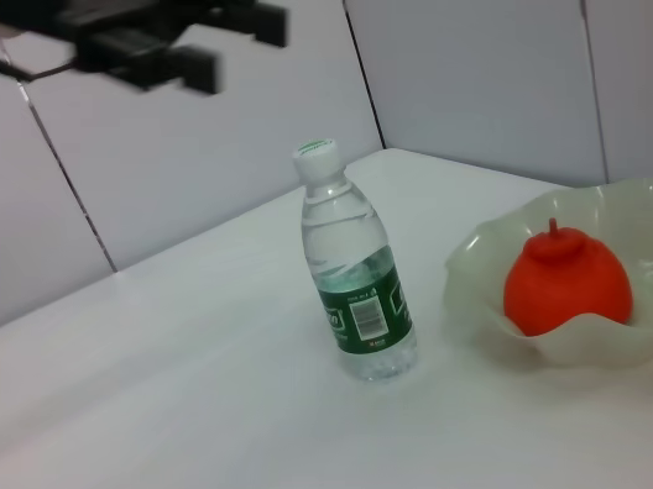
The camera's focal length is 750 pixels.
- Length of the straight line joining the orange at (569, 287) and the bottle at (358, 284)?
- 0.144 m
- Quick question, how long is the bottle?
- 0.179 m
- I'm wondering whether the bottle is less wide than 0.14 m. True or false?
- true
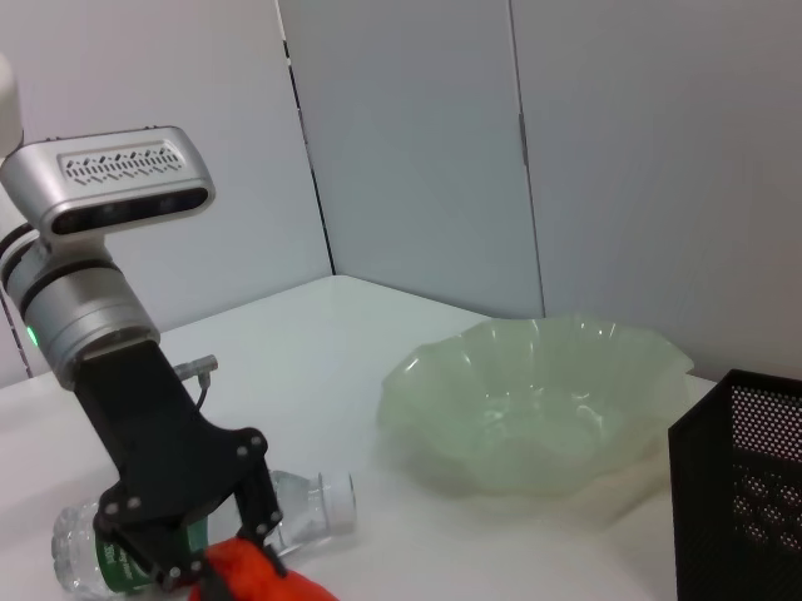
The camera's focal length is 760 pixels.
- I'm wondering whether the fruit plate is less wide than 0.5 m. True or false?
- true
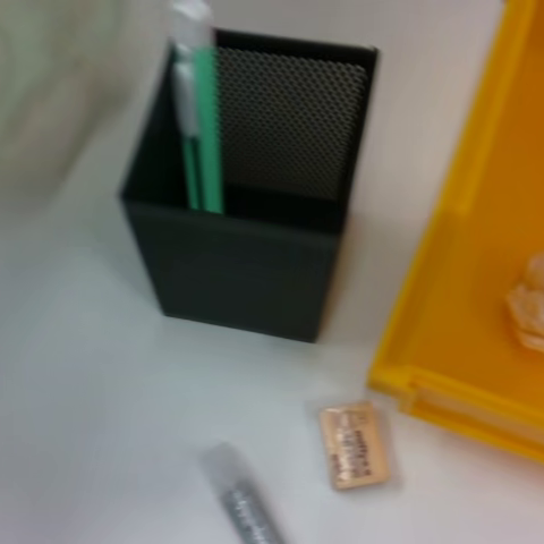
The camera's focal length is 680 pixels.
- I'm wondering whether the eraser is less wide than 0.01 m. True or false?
- false
